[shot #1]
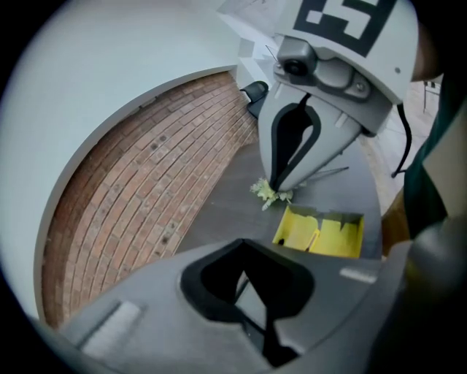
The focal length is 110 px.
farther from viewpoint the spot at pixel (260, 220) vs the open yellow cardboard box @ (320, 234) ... The spot at pixel (260, 220).
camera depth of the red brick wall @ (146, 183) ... 48 cm.
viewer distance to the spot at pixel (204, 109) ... 72 cm.
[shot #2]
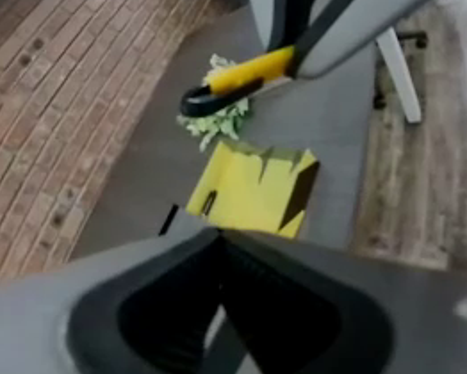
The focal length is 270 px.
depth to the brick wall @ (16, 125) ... 66 cm.
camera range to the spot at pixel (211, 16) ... 110 cm.
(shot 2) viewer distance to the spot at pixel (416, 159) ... 100 cm.
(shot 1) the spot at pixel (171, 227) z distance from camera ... 56 cm.
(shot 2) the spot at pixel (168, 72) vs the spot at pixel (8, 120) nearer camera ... The spot at pixel (8, 120).
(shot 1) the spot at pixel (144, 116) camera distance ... 45 cm.
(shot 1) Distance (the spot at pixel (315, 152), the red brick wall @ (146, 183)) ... 68 cm.
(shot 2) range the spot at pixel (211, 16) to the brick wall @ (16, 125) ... 97 cm.
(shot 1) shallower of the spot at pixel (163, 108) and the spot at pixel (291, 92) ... The spot at pixel (291, 92).
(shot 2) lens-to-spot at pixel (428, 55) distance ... 104 cm.
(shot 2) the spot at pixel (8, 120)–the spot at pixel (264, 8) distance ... 88 cm.
